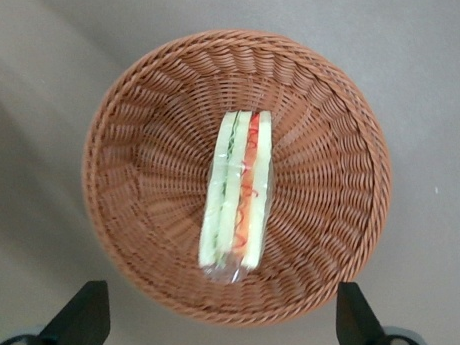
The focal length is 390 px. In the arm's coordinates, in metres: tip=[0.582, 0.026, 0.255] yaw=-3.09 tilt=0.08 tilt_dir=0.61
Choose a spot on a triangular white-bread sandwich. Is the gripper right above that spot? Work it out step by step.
Triangular white-bread sandwich: at (235, 217)
Spot straight below the gripper: (253, 182)
Gap right in the image ≈ -0.013 m
Gap up in the image ≈ -0.023 m
Image right, in the arm's axes = (cos(yaw), sin(yaw)) = (cos(-3.09), sin(-3.09)) = (-0.999, -0.052)
Image up, in the arm's axes = (-sin(yaw), cos(yaw)) = (0.052, -0.999)
Move = gap right × image right + gap up × image up = -0.013 × (-0.999, -0.052) + (-0.023) × (0.052, -0.999) = (0.012, 0.024) m
New position = tip + move = (0.582, 0.026) + (0.012, 0.024) = (0.594, 0.050) m
Length of the move = √(0.012² + 0.024²) = 0.027 m
Lined up (within 0.02 m)? 0.027 ≥ 0.02, so no
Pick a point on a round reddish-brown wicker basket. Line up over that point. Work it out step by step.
Round reddish-brown wicker basket: at (157, 120)
Spot straight below the gripper: (253, 182)
Gap right in the image ≈ -0.103 m
Gap up in the image ≈ 0.046 m
Image right, in the arm's axes = (cos(yaw), sin(yaw)) = (cos(-3.09), sin(-3.09)) = (-0.999, -0.052)
Image up, in the arm's axes = (-sin(yaw), cos(yaw)) = (0.052, -0.999)
Move = gap right × image right + gap up × image up = -0.103 × (-0.999, -0.052) + 0.046 × (0.052, -0.999) = (0.105, -0.041) m
New position = tip + move = (0.582, 0.026) + (0.105, -0.041) = (0.687, -0.015) m
Length of the move = √(0.105² + (-0.041)²) = 0.113 m
Lined up before the move (within 0.02 m)? 0.113 ≥ 0.02, so no
